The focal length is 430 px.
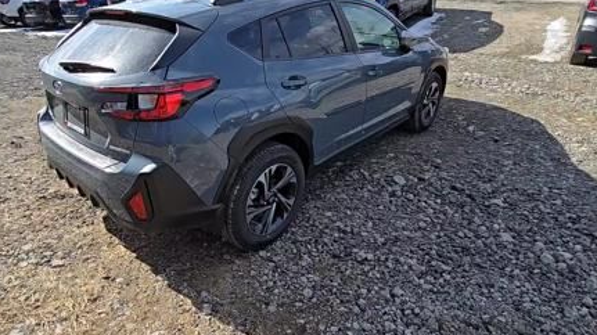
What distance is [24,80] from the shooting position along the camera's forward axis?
25.6 ft

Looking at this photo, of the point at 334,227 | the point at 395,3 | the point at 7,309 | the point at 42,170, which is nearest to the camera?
the point at 7,309

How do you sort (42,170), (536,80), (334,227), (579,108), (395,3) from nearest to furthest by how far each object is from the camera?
1. (334,227)
2. (42,170)
3. (579,108)
4. (536,80)
5. (395,3)

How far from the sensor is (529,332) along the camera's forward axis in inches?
96.5

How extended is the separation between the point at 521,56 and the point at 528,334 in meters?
6.79

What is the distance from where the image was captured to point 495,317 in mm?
2536

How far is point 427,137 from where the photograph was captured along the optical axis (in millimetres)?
4789

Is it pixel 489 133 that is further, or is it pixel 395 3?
pixel 395 3

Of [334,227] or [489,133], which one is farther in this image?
[489,133]

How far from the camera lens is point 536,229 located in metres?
3.28

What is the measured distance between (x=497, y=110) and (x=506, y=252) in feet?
9.90

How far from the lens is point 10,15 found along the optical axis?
16.5 metres

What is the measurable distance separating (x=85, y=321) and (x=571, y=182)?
3945 millimetres

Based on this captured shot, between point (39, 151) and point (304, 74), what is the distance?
11.0 feet

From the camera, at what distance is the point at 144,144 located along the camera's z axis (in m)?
2.32

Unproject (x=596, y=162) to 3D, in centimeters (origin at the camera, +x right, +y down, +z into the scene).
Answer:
(279, -5, 420)

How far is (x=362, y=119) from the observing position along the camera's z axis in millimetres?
3747

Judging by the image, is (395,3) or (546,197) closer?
(546,197)

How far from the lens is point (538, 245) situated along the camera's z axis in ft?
10.2

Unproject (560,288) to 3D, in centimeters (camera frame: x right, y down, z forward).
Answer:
(158, 73, 274)

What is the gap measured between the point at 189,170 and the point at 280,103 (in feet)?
2.54

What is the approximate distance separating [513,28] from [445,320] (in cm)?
938

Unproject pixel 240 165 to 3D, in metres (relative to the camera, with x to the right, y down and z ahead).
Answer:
(-0.37, -0.02, 2.69)
